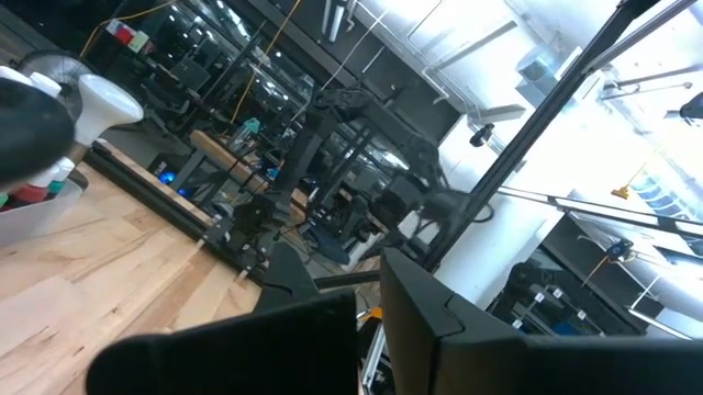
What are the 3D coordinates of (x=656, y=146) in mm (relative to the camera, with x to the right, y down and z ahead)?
(2408, -437, 2803)

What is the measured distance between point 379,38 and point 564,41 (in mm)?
2235

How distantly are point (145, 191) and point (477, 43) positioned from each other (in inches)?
140.17

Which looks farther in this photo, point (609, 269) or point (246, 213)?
point (609, 269)

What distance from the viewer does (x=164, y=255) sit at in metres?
0.594

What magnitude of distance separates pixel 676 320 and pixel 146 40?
270.45 inches

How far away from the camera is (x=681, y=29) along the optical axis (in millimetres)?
2094

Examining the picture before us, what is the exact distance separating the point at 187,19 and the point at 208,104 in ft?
3.028

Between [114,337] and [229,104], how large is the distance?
149.15 inches

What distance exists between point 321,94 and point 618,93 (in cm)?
293.1

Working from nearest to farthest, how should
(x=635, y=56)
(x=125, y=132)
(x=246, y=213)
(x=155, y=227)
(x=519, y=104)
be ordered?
(x=155, y=227) < (x=246, y=213) < (x=635, y=56) < (x=125, y=132) < (x=519, y=104)

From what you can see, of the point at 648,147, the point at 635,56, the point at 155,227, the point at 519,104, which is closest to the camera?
the point at 155,227

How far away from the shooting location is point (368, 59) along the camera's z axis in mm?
4315

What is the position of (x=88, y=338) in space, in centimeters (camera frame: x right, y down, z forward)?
(-27.0, 14.0, 35.7)

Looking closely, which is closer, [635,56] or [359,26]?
[635,56]

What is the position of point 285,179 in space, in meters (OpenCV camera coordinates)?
(-0.142, -0.045, 0.735)

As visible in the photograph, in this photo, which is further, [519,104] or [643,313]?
[643,313]

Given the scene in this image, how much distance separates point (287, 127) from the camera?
3.896 m

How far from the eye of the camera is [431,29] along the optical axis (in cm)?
379.5

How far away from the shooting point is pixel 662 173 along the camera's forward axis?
284.8 centimetres

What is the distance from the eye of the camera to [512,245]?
395.2 centimetres

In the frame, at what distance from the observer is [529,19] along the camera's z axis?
2.729 meters

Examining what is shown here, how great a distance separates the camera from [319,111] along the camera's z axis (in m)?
0.730
